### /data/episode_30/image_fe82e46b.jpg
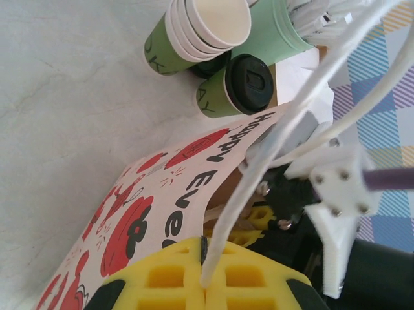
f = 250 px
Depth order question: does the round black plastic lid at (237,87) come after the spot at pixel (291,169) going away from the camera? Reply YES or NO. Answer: YES
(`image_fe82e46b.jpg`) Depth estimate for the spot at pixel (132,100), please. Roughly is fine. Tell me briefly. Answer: Somewhere near 376 mm.
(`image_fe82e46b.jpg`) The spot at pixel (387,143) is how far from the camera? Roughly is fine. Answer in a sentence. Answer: The depth is 615 mm.
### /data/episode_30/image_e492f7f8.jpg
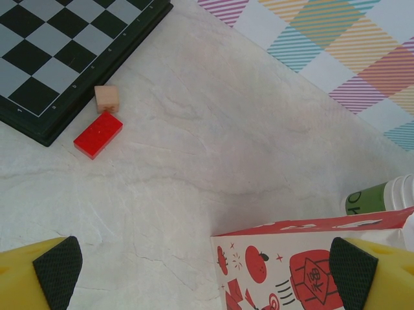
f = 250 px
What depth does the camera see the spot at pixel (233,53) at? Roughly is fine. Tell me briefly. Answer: Looks like 513 mm.
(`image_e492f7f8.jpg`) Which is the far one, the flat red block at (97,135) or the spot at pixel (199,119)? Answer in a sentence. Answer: I think the spot at pixel (199,119).
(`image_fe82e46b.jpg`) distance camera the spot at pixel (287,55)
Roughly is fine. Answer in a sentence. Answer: I'd estimate 424 mm.
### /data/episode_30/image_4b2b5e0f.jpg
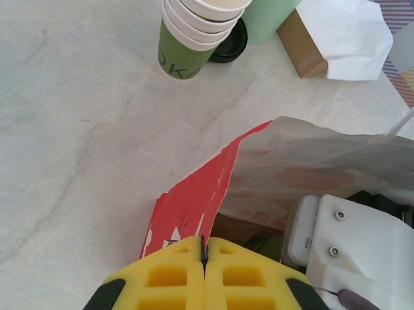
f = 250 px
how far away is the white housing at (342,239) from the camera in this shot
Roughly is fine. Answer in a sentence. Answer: It's 130 mm away.
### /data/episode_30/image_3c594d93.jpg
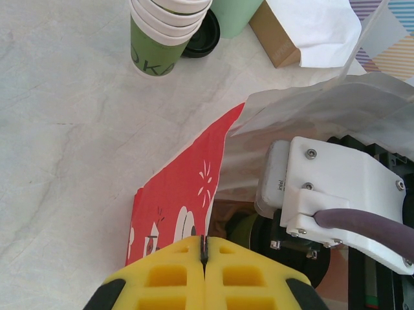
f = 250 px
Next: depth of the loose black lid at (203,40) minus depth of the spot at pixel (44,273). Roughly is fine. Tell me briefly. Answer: 141 mm, approximately.
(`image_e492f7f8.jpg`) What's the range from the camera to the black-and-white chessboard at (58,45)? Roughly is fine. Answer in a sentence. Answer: The depth is 342 mm.
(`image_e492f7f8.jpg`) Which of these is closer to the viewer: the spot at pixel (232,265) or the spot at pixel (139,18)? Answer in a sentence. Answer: That would be the spot at pixel (232,265).
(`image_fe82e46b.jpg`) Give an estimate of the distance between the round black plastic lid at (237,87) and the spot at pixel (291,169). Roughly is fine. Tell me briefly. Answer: Roughly 264 mm.
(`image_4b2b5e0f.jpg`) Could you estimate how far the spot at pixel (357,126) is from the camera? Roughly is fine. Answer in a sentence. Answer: Its depth is about 488 mm.
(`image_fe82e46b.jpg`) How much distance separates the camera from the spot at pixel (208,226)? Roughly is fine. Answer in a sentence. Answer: It's roughly 202 mm from the lens.
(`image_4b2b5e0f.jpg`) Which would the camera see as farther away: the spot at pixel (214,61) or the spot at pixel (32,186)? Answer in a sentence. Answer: That would be the spot at pixel (214,61).
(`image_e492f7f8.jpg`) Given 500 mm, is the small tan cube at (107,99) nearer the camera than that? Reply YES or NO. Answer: YES
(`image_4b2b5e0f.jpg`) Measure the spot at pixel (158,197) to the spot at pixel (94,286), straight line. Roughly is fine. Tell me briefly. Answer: Around 122 mm.
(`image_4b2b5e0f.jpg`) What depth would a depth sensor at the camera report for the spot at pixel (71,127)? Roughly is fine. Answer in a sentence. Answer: I'd say 316 mm.
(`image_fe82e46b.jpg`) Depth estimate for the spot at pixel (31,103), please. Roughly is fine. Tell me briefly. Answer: Looks like 300 mm.
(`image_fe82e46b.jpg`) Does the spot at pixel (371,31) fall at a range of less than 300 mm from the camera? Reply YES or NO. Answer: NO
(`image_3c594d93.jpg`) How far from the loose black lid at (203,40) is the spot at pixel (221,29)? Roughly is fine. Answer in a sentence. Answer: My estimate is 50 mm.
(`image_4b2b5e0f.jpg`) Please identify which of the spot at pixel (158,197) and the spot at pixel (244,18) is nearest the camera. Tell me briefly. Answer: the spot at pixel (158,197)
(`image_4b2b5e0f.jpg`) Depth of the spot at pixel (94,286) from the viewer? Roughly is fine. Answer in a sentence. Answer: The spot at pixel (94,286) sits about 280 mm away.
